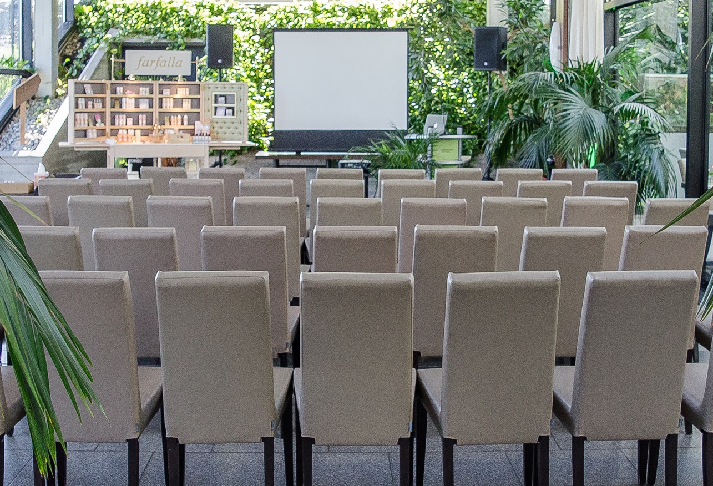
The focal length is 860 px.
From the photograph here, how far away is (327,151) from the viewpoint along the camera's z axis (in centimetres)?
1203

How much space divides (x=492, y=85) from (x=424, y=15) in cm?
195

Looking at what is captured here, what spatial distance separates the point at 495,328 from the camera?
8.44 ft

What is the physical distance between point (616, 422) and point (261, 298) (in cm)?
115

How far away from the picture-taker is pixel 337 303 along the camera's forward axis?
8.33 ft

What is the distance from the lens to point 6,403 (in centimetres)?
271

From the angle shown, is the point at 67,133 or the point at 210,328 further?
the point at 67,133

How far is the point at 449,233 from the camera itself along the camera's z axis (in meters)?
3.50

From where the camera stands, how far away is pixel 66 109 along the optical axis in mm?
13323

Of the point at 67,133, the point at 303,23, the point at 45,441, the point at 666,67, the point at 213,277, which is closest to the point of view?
the point at 45,441

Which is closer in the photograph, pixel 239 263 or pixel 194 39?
pixel 239 263

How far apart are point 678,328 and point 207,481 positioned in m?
1.71

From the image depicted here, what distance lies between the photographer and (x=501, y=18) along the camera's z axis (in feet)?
42.5

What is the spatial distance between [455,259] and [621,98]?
5106mm

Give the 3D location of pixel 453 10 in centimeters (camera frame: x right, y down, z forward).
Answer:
(153, -366, 1346)

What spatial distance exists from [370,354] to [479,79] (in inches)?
455

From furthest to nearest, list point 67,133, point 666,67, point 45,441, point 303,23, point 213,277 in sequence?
point 303,23 → point 67,133 → point 666,67 → point 213,277 → point 45,441

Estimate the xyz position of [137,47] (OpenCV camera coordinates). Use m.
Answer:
(-3.80, -3.40, 14.87)

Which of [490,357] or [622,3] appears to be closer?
[490,357]

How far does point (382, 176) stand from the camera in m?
6.30

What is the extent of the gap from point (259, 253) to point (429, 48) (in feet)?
35.0

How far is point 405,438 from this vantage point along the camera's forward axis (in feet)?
8.80

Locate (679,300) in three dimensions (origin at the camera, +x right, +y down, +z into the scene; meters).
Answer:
(0.97, 0.17, 2.60)
